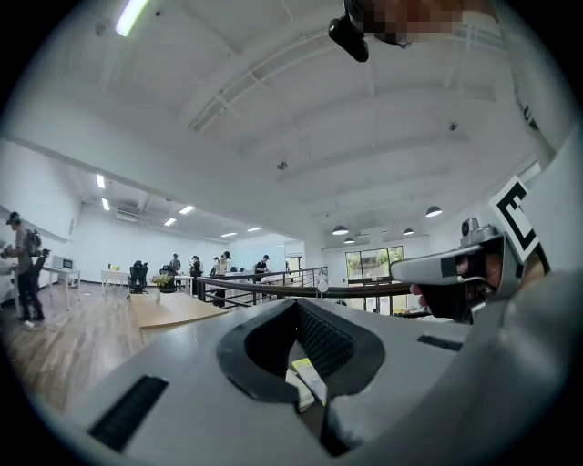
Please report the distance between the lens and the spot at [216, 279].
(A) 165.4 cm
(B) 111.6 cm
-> (A) 165.4 cm
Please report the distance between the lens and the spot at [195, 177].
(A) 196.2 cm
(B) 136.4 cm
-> (A) 196.2 cm
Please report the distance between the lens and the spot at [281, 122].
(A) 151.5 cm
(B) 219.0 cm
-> (B) 219.0 cm
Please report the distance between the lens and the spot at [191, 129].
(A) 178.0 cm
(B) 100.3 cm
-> (A) 178.0 cm
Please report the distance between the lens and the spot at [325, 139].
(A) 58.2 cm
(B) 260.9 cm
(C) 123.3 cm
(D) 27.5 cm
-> (B) 260.9 cm
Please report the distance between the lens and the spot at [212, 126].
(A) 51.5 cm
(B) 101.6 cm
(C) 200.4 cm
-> (C) 200.4 cm
